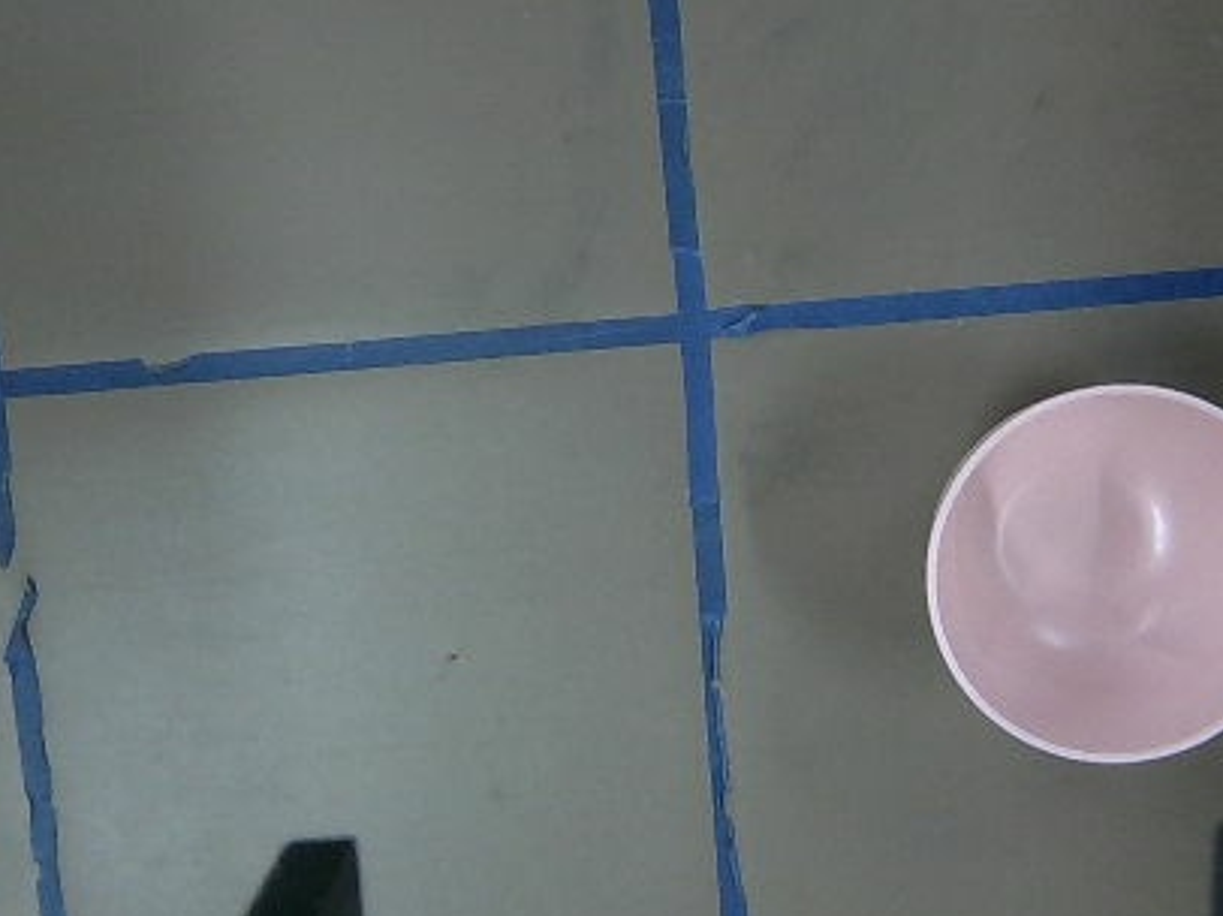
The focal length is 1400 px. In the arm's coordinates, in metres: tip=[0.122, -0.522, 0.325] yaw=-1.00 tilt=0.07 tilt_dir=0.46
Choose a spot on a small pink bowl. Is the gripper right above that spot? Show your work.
Small pink bowl: pixel (1122, 537)
Where the gripper would land: (711, 492)
Gap right in the image ≈ 0.143 m
Gap up in the image ≈ -0.018 m
Image right, in the arm's axes = (cos(yaw), sin(yaw)) = (cos(-1.00), sin(-1.00)) = (0.540, -0.841)
Image up, in the arm's axes = (-sin(yaw), cos(yaw)) = (0.841, 0.540)
Move = gap right * image right + gap up * image up = 0.143 * (0.540, -0.841) + (-0.018) * (0.841, 0.540) = (0.062, -0.130) m
Target = tip + move = (0.122, -0.522) + (0.062, -0.130) = (0.184, -0.652) m
Distance to move = sqrt(0.062^2 + (-0.130)^2) = 0.144 m
Lined up (within 0.02 m)? 0.144 >= 0.02, so no
